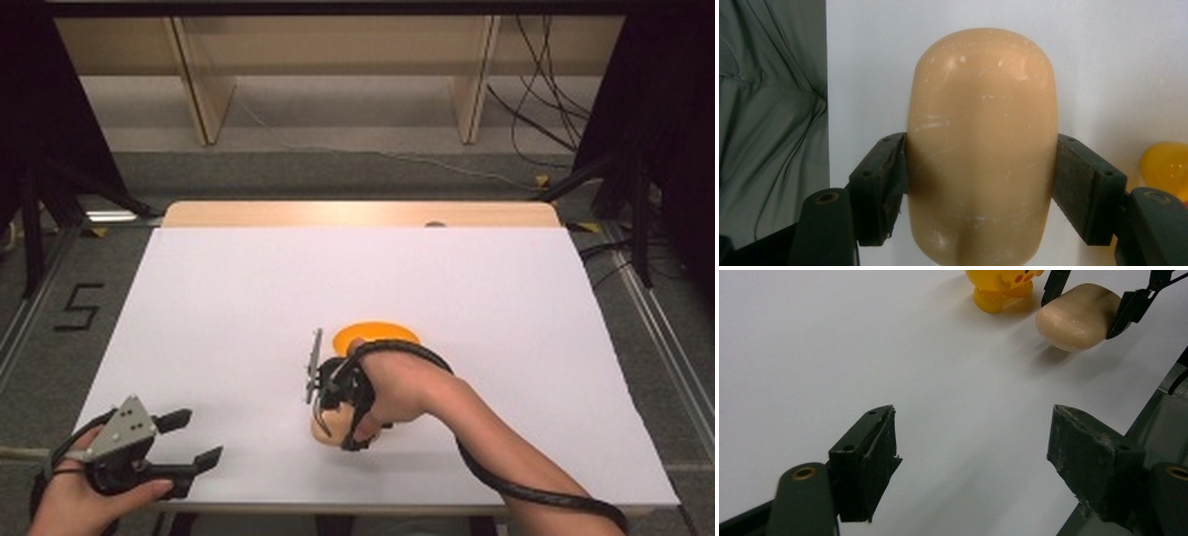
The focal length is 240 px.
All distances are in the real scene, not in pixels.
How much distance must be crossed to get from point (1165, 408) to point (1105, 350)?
0.08m

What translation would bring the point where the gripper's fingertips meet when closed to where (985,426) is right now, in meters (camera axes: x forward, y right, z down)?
(0.083, 0.016, 0.012)

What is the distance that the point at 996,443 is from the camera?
188mm

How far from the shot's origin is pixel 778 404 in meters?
0.20

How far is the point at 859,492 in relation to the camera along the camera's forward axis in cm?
6.8

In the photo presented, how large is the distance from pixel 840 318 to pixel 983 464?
0.24m

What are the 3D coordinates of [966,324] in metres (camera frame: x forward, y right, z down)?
(0.280, 0.015, -0.093)

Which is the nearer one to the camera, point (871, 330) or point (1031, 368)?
point (1031, 368)

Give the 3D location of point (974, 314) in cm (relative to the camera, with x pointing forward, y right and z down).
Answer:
(29.1, 2.6, -10.7)

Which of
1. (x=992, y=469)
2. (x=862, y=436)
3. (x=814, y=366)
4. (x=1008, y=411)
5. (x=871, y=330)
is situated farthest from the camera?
(x=871, y=330)

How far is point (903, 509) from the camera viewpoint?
6.15 inches

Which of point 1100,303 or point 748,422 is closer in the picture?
point 748,422

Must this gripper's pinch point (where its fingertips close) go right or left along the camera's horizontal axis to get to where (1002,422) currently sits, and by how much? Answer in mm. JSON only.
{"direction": "right", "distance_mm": 31}

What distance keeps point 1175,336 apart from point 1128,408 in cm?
14.4

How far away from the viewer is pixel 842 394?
0.21m

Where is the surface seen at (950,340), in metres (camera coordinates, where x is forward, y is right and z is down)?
(0.261, -0.003, -0.068)

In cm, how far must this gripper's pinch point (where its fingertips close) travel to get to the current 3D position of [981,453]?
7.6

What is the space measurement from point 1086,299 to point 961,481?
195mm

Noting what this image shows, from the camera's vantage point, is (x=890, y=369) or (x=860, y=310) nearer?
(x=890, y=369)

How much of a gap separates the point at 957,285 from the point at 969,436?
0.24m

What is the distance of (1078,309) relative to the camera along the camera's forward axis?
20.9 cm

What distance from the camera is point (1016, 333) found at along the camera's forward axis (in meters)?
0.27

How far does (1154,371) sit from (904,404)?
0.25 m

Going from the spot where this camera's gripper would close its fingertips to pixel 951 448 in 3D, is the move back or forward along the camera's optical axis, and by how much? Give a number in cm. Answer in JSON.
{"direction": "forward", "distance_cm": 7.0}

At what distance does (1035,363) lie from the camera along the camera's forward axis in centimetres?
24.1

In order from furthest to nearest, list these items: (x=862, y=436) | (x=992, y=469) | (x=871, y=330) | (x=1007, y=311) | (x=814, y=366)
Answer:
(x=1007, y=311), (x=871, y=330), (x=814, y=366), (x=992, y=469), (x=862, y=436)

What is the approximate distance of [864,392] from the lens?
0.702 feet
